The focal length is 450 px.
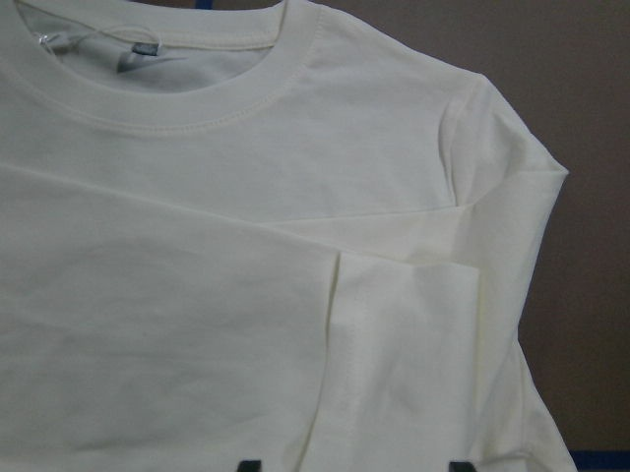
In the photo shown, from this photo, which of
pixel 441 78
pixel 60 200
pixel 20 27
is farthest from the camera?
pixel 441 78

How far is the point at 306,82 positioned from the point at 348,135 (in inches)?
1.67

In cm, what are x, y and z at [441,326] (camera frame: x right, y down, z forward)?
(6.5, 4.8, 23.7)

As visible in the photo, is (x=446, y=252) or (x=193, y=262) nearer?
(x=193, y=262)

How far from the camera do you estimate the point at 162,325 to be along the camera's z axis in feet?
0.726

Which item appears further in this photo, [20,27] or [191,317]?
[20,27]

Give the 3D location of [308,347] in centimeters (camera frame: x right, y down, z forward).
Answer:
(-0.4, 5.8, 23.3)

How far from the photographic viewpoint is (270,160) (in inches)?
10.20

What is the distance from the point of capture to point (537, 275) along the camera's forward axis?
0.274m

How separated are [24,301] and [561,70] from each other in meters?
0.362

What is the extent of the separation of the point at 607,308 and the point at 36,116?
34.4 centimetres

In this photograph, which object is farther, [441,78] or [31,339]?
[441,78]

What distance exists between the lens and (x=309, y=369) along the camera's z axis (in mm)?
230

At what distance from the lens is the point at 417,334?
9.46 inches

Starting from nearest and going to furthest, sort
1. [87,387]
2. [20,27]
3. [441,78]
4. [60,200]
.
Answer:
[87,387]
[60,200]
[20,27]
[441,78]

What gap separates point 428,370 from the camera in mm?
229

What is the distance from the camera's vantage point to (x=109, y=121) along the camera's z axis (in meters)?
0.246

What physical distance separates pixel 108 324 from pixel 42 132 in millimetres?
108

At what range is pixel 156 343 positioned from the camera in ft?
0.716

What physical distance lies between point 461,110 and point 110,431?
26.7cm

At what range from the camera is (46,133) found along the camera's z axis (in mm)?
238

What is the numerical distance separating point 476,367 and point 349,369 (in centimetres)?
6.3

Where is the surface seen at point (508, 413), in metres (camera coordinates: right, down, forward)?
(0.100, 0.094, 0.237)
